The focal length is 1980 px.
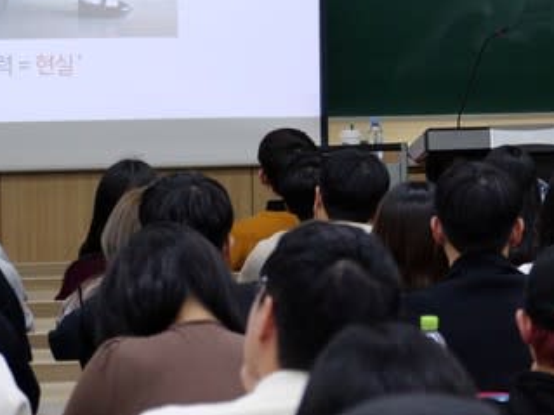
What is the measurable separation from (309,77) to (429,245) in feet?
12.7

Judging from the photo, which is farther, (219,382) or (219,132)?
(219,132)

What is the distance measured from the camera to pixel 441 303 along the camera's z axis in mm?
4215

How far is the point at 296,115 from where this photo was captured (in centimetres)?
859

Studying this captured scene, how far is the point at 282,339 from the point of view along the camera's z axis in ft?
8.87

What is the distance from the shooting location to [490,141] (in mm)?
6868

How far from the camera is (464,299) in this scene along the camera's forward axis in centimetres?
422

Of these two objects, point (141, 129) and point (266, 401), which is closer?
point (266, 401)

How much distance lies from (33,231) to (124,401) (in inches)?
212

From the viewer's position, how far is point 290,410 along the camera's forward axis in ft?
8.55

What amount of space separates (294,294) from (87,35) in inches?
233

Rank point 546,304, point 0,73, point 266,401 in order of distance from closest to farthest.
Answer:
point 266,401 → point 546,304 → point 0,73

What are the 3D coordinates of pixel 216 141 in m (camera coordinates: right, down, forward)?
(-0.26, -0.29, 8.62)

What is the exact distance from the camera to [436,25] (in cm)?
905

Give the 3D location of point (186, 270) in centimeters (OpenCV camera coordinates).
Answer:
(-16, 11, 364)

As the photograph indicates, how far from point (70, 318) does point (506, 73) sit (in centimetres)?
472

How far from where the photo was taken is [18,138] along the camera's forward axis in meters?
8.57

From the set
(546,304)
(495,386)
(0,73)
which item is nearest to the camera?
(546,304)

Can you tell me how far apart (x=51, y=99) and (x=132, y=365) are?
5.20 meters

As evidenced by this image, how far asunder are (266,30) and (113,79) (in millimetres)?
684

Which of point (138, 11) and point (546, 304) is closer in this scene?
point (546, 304)

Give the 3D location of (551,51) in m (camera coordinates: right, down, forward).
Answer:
(1.27, -0.72, 9.11)

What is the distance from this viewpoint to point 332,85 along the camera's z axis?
9104 mm
